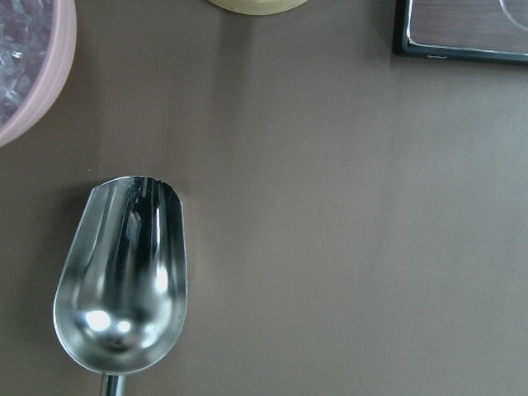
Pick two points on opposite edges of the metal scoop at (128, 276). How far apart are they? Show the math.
Physical span ≈ 14.8 cm
Opposite edges: (100, 373), (157, 180)
Span in the image = √((157 − 100)² + (373 − 180)²) = 201 px
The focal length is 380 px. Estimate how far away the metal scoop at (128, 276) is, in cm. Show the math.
Depth = focal length × physical span / span in the image = 380 × 14.8 / 201 = 28.0 cm
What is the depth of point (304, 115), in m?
0.315
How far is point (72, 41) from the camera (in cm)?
24.2
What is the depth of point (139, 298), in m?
0.294
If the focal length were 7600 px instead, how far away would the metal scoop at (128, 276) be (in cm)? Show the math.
Depth = focal length × physical span / span in the image = 7600 × 14.8 / 201 = 559.6 cm
